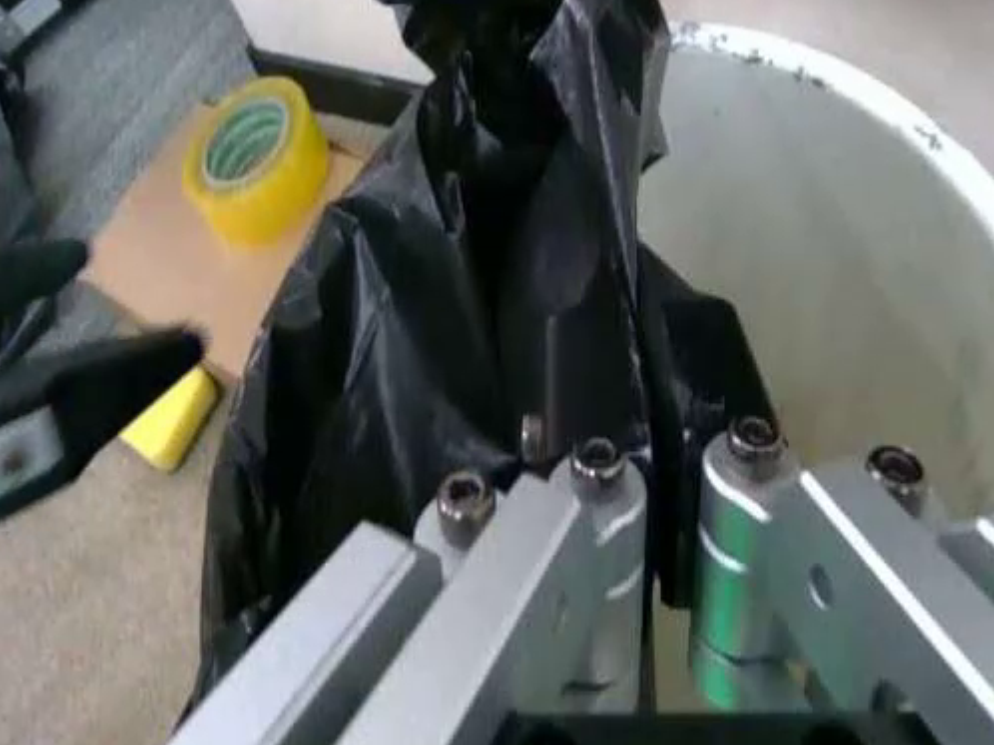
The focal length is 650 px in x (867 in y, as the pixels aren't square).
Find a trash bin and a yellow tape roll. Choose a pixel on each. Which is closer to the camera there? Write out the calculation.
Trash bin: at (927, 240), depth ~ 20.9 cm
Yellow tape roll: at (256, 164), depth ~ 61.8 cm
Depths: 20.9 < 61.8
Closer to the camera: trash bin
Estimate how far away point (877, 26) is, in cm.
37.2
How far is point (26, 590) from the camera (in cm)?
56.3
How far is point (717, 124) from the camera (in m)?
0.26
